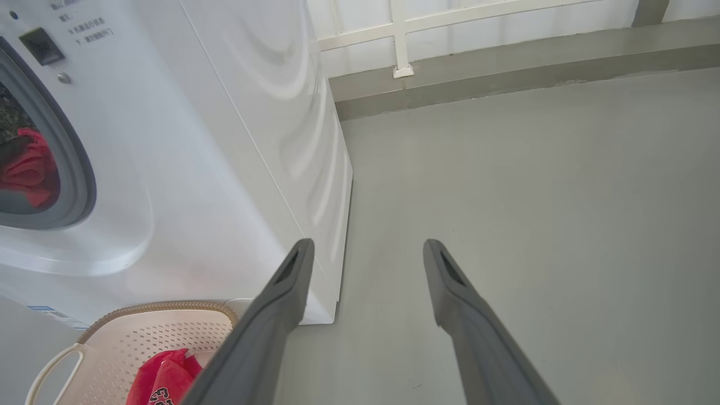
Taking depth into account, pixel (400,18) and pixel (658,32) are 35.7 inches apart.
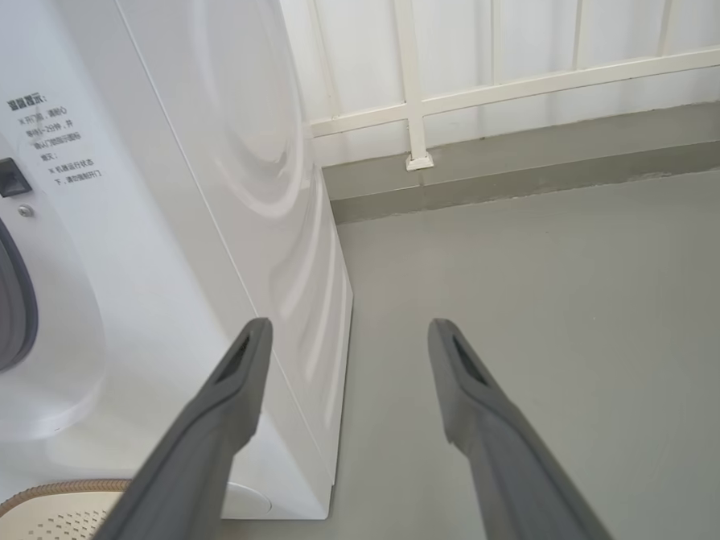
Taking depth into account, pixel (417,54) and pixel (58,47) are 41.6 inches apart.
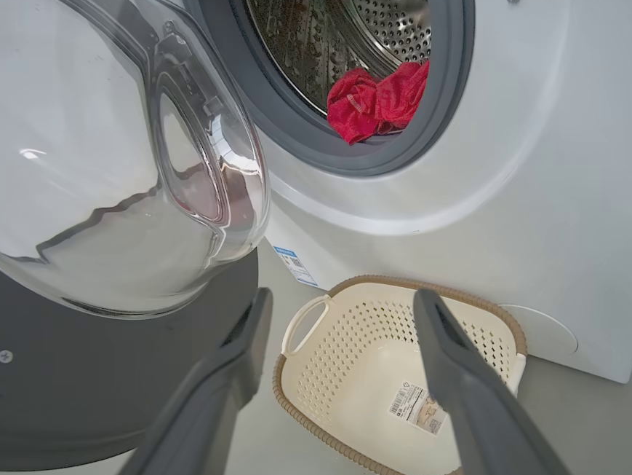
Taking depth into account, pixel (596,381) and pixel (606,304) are 6.9 inches apart.
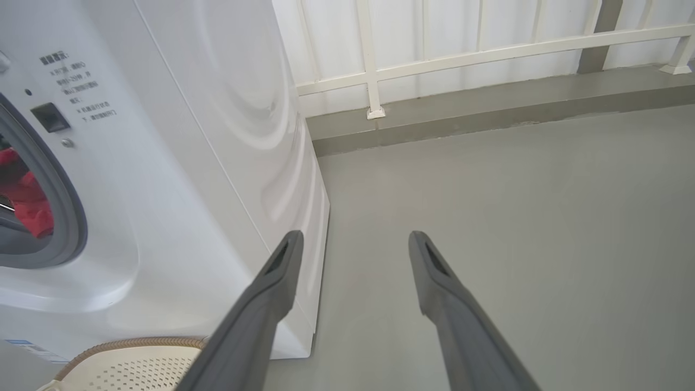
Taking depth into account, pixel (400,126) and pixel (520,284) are 28.5 inches apart.
